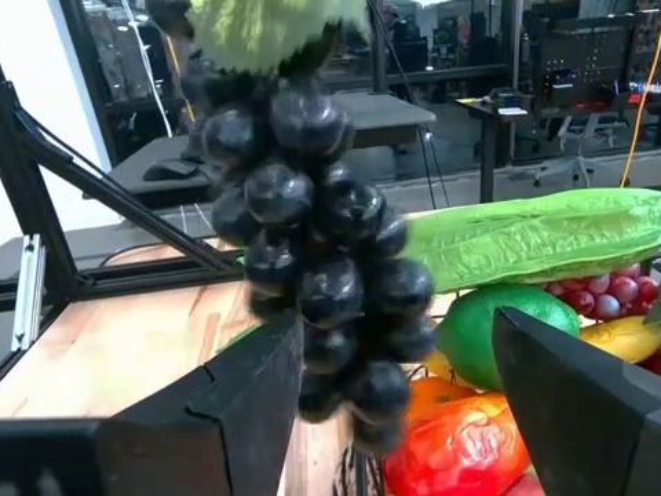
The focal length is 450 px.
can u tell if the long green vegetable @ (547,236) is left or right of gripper right
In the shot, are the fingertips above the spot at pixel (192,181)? no
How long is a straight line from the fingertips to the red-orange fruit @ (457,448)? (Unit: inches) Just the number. 5.6
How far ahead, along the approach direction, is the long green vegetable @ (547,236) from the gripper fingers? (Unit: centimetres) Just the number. 14.9
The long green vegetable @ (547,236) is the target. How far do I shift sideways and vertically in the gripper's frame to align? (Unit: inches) 3.8 to the right, then 1.2 down
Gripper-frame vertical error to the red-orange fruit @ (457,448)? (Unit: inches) 4.5 down
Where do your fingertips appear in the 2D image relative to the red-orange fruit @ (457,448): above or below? above
